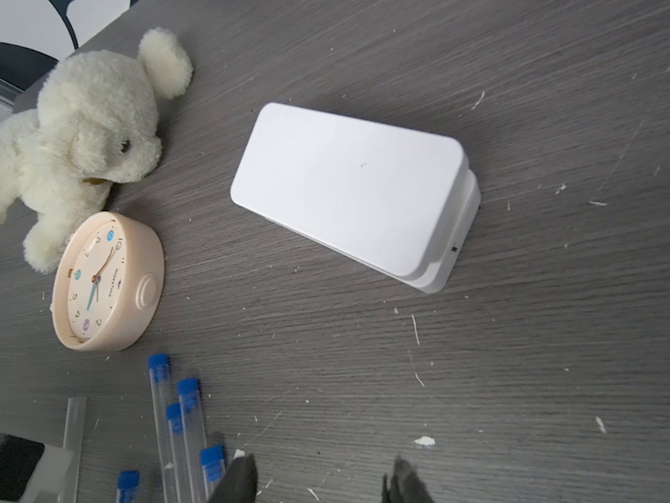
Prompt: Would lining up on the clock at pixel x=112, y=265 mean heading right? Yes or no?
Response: No.

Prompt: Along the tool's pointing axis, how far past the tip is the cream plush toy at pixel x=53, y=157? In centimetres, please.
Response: About 24.9 cm.

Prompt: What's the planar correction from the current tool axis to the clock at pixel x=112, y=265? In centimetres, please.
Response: Left by 20.5 cm, down by 6.8 cm.

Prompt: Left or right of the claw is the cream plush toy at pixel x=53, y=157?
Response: Left.

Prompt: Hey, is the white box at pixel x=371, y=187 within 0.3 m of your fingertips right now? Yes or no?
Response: Yes.

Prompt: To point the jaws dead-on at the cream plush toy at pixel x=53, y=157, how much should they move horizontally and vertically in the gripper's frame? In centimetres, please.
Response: Left by 23.4 cm, up by 2.3 cm.

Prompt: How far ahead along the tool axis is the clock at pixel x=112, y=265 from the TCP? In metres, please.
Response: About 0.242 m.

